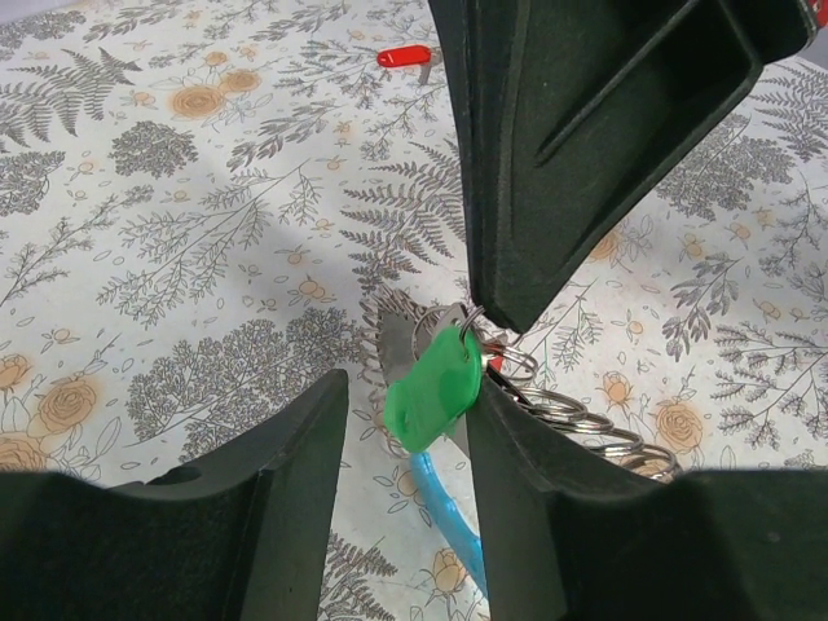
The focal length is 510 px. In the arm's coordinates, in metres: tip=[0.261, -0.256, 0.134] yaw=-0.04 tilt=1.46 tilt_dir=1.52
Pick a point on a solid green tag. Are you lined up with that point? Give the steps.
Solid green tag: at (423, 404)
Spot straight below the gripper: (404, 379)
Offset right in the image ≈ 0.005 m
Offset up in the image ≈ -0.009 m
Image right, in the arm's axes = (cos(yaw), sin(yaw)) = (cos(-0.04), sin(-0.04)) = (0.999, -0.040)
Image up, in the arm's axes = (-sin(yaw), cos(yaw)) = (0.040, 0.999)
Move = offset right × image right + offset up × image up = 0.005 × (0.999, -0.040) + (-0.009) × (0.040, 0.999) = (0.005, -0.009) m
Goal = tip + move = (0.261, -0.256) + (0.005, -0.009) = (0.266, -0.265) m
Length of the move = √(0.005² + (-0.009)²) = 0.010 m
Lined up (within 0.02 m)? 0.010 < 0.02, so yes
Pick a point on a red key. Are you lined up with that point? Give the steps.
Red key: at (412, 54)
Spot straight below the gripper: (404, 379)
Offset right in the image ≈ 0.009 m
Offset up in the image ≈ 0.372 m
Image right, in the arm's axes = (cos(yaw), sin(yaw)) = (cos(-0.04), sin(-0.04)) = (0.999, -0.040)
Image up, in the arm's axes = (-sin(yaw), cos(yaw)) = (0.040, 0.999)
Move = offset right × image right + offset up × image up = 0.009 × (0.999, -0.040) + 0.372 × (0.040, 0.999) = (0.024, 0.371) m
Goal = tip + move = (0.261, -0.256) + (0.024, 0.371) = (0.285, 0.115) m
Length of the move = √(0.024² + 0.371²) = 0.372 m
Lined up (within 0.02 m)? 0.372 ≥ 0.02, so no
